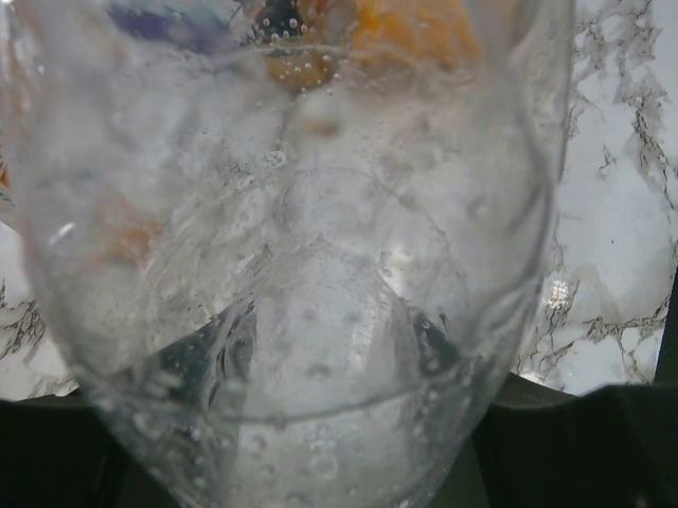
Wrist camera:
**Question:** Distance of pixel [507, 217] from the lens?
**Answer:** 0.281 m.

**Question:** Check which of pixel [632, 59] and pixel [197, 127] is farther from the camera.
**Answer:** Pixel [632, 59].

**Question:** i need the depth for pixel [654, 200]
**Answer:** 0.301 m.

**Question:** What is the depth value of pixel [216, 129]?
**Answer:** 0.305 m.

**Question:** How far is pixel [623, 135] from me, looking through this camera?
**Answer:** 0.331 m.

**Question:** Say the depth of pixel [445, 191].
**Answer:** 0.283 m.

